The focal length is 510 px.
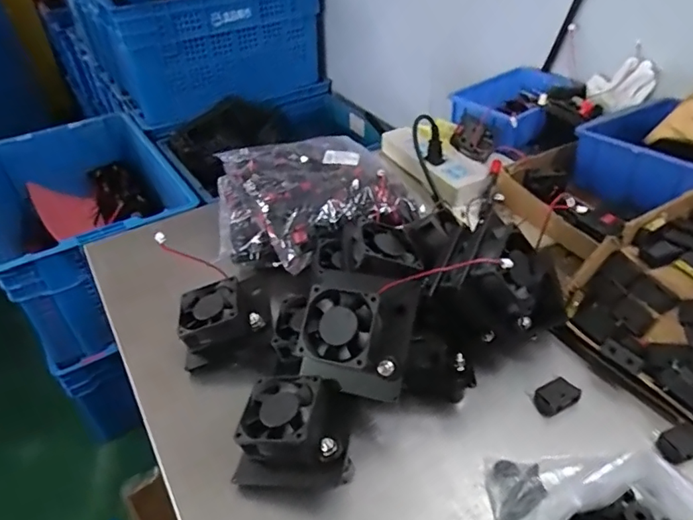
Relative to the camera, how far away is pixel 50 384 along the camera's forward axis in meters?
1.98

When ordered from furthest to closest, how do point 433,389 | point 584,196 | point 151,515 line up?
point 151,515 → point 584,196 → point 433,389

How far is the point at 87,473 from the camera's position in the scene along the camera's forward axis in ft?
4.21

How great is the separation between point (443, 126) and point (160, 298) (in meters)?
0.52

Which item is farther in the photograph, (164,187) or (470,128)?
(164,187)

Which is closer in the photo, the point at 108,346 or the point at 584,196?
the point at 584,196

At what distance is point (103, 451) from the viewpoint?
128.0 centimetres

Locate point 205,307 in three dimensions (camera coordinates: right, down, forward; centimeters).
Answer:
(-13.9, 4.7, 50.2)

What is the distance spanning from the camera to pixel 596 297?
500 millimetres

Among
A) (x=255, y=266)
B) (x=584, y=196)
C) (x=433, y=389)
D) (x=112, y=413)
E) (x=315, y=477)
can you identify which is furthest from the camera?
(x=112, y=413)

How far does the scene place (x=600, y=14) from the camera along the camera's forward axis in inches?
30.77

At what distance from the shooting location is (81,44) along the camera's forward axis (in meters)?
2.02

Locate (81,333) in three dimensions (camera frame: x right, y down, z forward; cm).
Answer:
(-58.2, 16.2, 112.1)

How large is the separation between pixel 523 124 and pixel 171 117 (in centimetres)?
98.0

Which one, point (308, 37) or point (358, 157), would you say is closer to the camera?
point (358, 157)

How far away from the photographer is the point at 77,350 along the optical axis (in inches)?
44.88

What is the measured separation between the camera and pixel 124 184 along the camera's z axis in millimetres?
1402

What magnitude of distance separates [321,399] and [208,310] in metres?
0.16

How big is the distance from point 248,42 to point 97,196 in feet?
2.01

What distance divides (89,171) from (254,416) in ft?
4.32

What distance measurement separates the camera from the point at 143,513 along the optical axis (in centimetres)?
91.3

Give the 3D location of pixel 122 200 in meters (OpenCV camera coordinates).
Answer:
(-0.604, -0.161, 1.374)

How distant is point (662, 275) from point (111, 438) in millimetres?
1263
